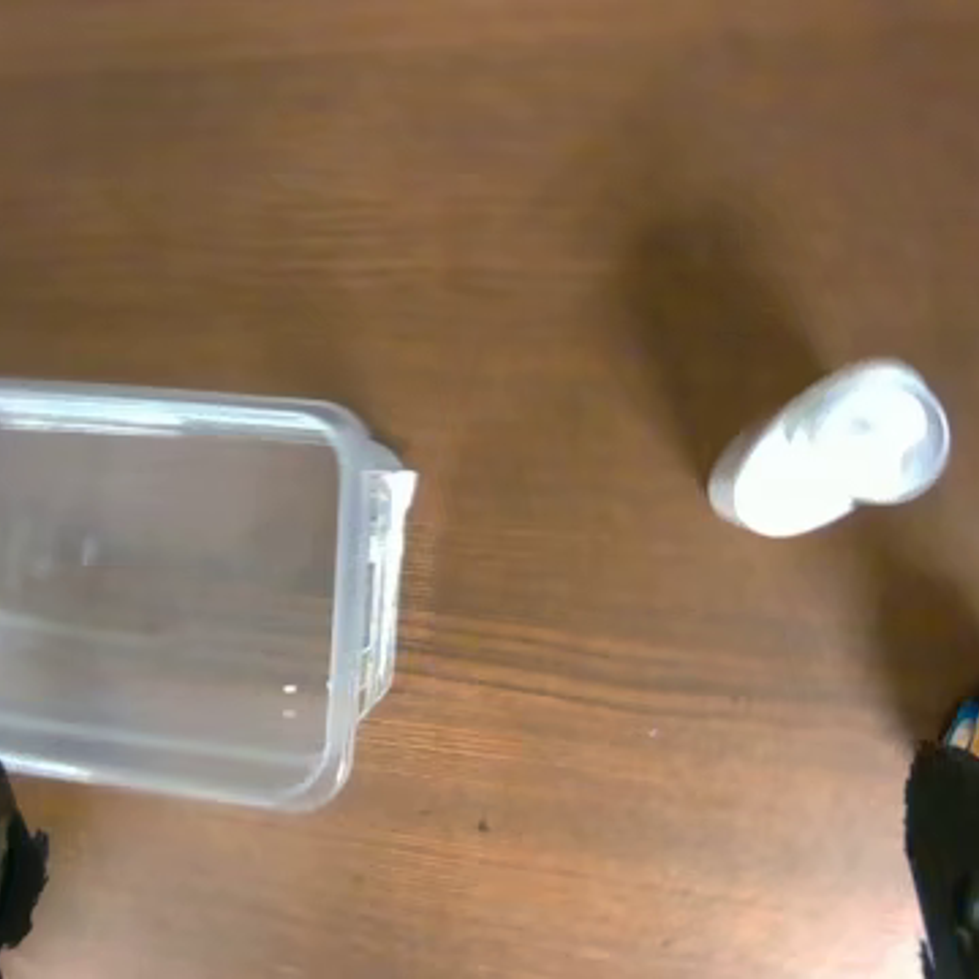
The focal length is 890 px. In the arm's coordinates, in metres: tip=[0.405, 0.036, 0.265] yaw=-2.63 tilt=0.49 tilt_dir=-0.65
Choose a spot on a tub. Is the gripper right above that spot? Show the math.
Tub: at (352, 433)
Going straight down, the gripper lands at: (567, 588)
Offset right in the image ≈ -0.063 m
Offset up in the image ≈ 0.056 m
Image right, in the arm's axes = (cos(yaw), sin(yaw)) = (cos(-2.63), sin(-2.63)) = (-0.872, -0.490)
Image up, in the arm's axes = (-sin(yaw), cos(yaw)) = (0.490, -0.872)
Move = offset right * image right + offset up * image up = -0.063 * (-0.872, -0.490) + 0.056 * (0.490, -0.872) = (0.082, -0.018) m
Goal = tip + move = (0.405, 0.036) + (0.082, -0.018) = (0.487, 0.018) m
Length of the move = sqrt(0.082^2 + (-0.018)^2) = 0.084 m
Lined up (within 0.02 m)? 0.084 >= 0.02, so no
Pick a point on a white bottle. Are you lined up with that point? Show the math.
White bottle: at (830, 452)
Going straight down, the gripper lands at: (567, 588)
Offset right in the image ≈ 0.075 m
Offset up in the image ≈ 0.047 m
Image right, in the arm's axes = (cos(yaw), sin(yaw)) = (cos(-2.63), sin(-2.63)) = (-0.872, -0.490)
Image up, in the arm's axes = (-sin(yaw), cos(yaw)) = (0.490, -0.872)
Move = offset right * image right + offset up * image up = 0.075 * (-0.872, -0.490) + 0.047 * (0.490, -0.872) = (-0.042, -0.078) m
Goal = tip + move = (0.405, 0.036) + (-0.042, -0.078) = (0.363, -0.042) m
Length of the move = sqrt((-0.042)^2 + (-0.078)^2) = 0.089 m
Lined up (within 0.02 m)? 0.089 >= 0.02, so no
